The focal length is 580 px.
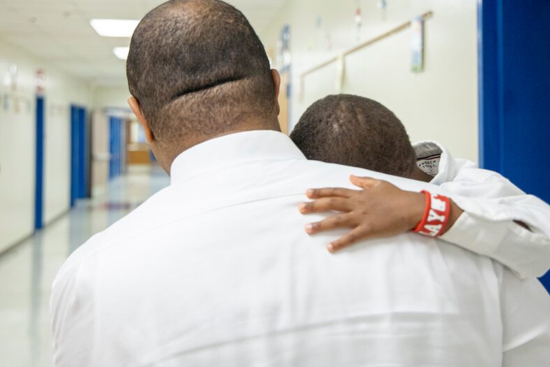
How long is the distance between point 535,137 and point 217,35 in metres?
1.76

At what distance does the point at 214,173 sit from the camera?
2.97 feet

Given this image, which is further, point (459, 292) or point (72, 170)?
point (72, 170)

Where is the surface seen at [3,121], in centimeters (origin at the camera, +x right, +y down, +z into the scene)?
(-343, -79, 734)

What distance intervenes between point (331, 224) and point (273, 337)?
183 millimetres

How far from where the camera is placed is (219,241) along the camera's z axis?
846mm

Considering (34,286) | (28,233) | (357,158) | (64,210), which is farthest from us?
(64,210)

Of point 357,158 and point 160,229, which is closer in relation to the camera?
point 160,229

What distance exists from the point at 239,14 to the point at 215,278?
449mm

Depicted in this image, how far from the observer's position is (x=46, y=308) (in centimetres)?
474

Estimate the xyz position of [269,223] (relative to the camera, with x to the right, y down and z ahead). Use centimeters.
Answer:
(-1, 6, 85)

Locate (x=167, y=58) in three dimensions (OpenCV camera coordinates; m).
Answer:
(-0.17, -0.20, 0.92)

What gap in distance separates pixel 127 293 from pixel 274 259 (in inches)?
8.7

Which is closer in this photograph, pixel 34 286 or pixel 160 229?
pixel 160 229

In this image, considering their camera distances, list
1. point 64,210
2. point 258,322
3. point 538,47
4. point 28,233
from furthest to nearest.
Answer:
point 64,210, point 28,233, point 538,47, point 258,322

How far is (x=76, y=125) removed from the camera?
41.8ft

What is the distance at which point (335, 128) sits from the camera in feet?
3.41

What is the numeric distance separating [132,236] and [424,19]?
93.1 inches

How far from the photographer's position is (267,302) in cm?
83

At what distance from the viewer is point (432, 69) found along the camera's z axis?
277 cm

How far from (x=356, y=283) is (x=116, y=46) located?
899 centimetres

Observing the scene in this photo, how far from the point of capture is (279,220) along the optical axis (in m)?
0.86

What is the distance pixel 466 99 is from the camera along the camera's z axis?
2.43 meters
